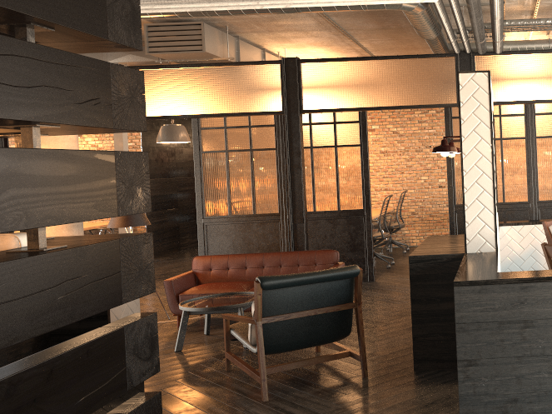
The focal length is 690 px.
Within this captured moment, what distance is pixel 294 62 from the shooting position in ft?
26.9

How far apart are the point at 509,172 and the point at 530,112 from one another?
0.83m

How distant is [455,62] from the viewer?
7.65 meters

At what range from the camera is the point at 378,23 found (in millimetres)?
7901

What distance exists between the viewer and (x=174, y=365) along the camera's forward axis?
604 centimetres

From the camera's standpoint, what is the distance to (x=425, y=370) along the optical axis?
494cm

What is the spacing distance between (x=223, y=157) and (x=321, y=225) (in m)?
1.53

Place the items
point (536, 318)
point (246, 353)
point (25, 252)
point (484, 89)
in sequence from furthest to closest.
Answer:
point (246, 353) → point (484, 89) → point (536, 318) → point (25, 252)

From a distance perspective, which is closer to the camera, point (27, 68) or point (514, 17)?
point (27, 68)

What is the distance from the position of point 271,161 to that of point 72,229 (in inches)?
94.2

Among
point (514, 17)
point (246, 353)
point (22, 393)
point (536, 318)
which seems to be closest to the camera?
point (22, 393)

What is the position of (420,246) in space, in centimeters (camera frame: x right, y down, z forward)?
(110, 32, 546)

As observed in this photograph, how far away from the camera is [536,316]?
3554mm

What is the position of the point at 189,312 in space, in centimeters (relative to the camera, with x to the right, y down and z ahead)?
(-66, 89, 650)

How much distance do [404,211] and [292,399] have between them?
27.2ft

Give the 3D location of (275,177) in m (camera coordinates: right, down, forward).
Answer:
(0.01, -0.39, 9.46)

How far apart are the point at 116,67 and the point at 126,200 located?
59 cm

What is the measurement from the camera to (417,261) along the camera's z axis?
491 centimetres

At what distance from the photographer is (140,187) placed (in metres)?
3.66

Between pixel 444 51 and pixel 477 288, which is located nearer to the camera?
pixel 477 288

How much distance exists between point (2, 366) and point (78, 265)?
47cm

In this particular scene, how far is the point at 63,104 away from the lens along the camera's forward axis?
3.13 m

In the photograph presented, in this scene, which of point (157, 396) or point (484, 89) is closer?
point (157, 396)
